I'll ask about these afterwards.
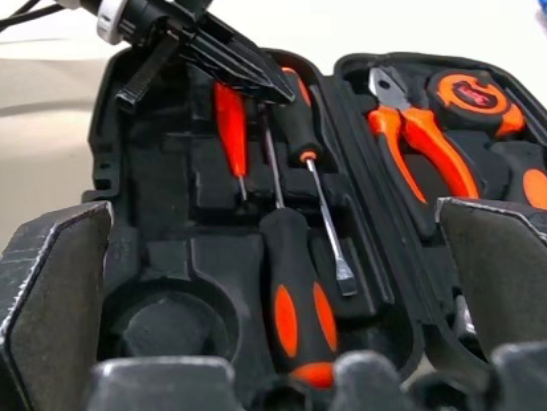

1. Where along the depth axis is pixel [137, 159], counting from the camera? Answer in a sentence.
That's 26.6 centimetres.
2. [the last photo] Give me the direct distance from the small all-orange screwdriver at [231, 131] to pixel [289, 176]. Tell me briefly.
Roughly 4.1 centimetres in a straight line.
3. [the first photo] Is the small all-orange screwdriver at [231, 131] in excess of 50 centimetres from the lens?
No.
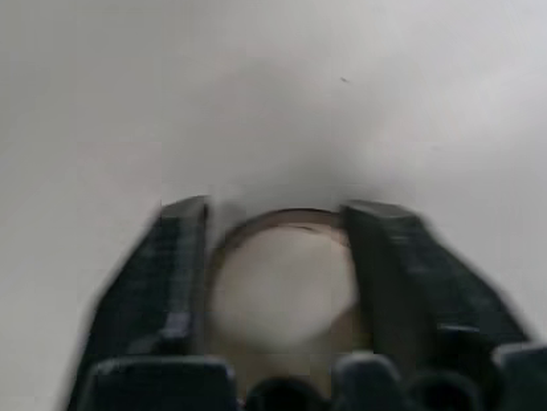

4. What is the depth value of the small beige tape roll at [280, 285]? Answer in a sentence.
It's 11.6 centimetres away.
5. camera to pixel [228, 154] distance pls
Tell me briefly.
Looks like 11.5 centimetres.
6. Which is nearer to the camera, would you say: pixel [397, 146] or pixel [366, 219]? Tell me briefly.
Pixel [366, 219], I think.
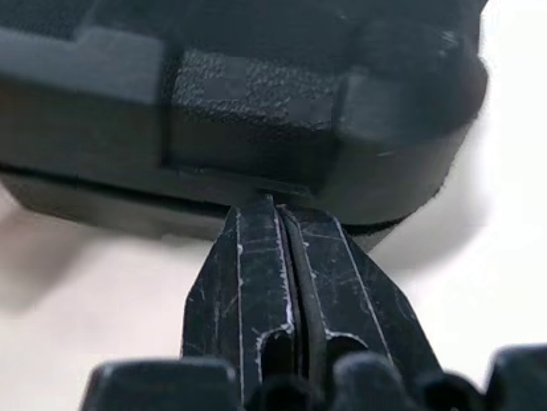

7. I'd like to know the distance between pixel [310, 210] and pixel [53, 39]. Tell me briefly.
Straight line: 5.7 centimetres.
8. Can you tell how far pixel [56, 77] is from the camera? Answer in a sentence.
It's 8.7 centimetres away.
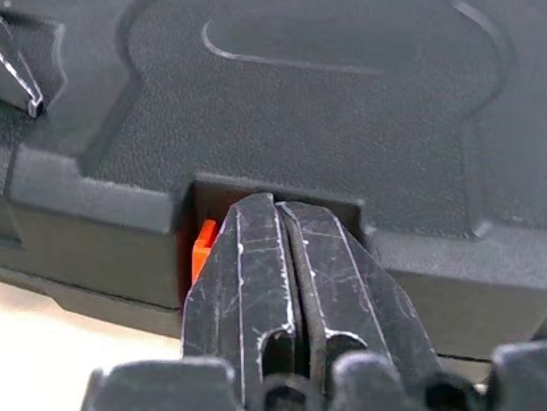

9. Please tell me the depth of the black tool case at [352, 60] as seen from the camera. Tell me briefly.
About 14.1 centimetres from the camera.
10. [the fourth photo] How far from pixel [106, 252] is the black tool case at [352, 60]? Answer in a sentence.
I get 8.0 centimetres.
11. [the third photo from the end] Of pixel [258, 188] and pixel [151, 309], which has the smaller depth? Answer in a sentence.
It's pixel [151, 309].
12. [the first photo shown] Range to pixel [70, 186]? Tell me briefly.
About 26.7 centimetres.
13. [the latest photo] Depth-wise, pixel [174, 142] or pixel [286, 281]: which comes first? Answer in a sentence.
Pixel [286, 281] is closest.
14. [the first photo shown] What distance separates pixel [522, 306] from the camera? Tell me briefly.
Somewhere near 7.7 centimetres.
